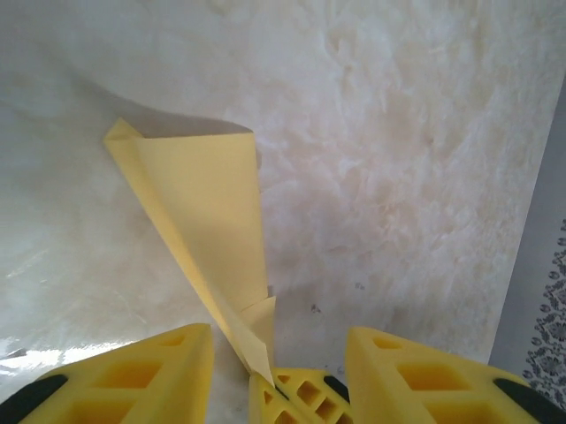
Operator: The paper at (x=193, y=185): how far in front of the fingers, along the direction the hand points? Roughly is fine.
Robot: Roughly 9 cm.
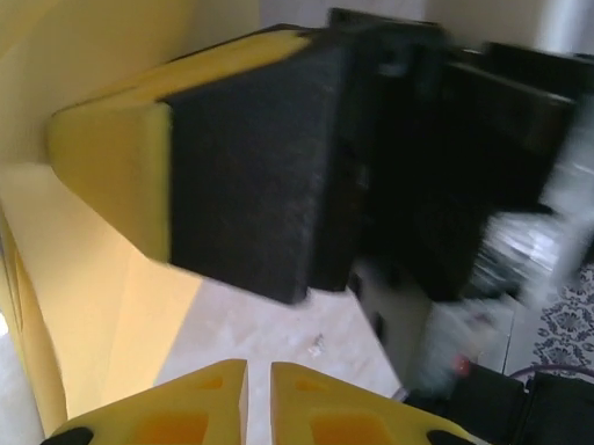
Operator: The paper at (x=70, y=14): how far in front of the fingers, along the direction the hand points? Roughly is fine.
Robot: Roughly 5 cm.
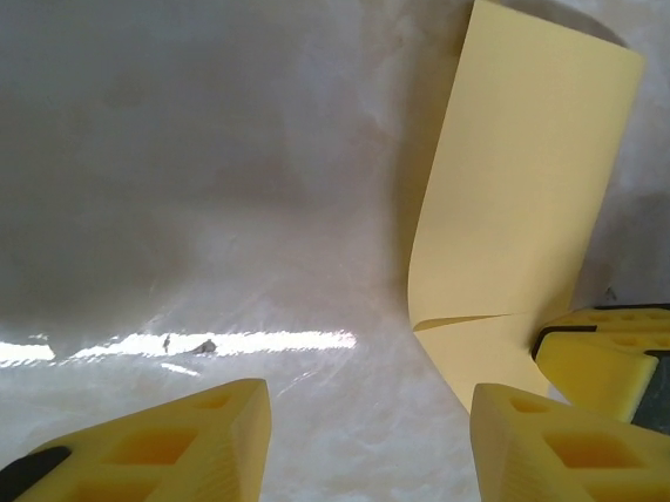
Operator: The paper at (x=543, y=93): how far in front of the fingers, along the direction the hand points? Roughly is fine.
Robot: Roughly 9 cm.
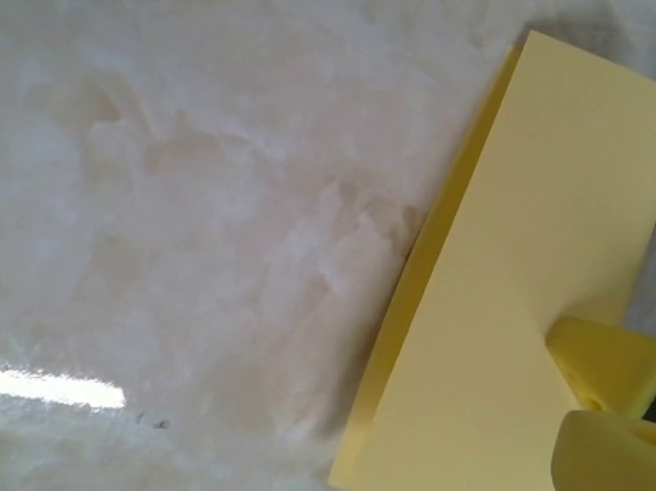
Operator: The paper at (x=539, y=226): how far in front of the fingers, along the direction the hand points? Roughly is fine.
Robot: Roughly 14 cm.
